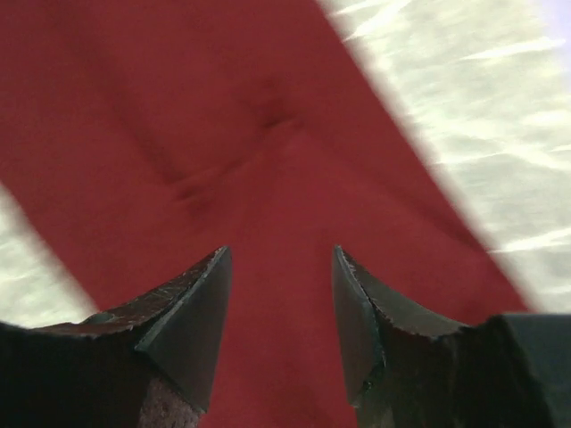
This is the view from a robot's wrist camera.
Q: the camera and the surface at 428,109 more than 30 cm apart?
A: Nope
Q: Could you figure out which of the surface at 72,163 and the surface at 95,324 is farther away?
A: The surface at 72,163
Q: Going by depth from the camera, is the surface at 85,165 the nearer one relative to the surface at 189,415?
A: Nope
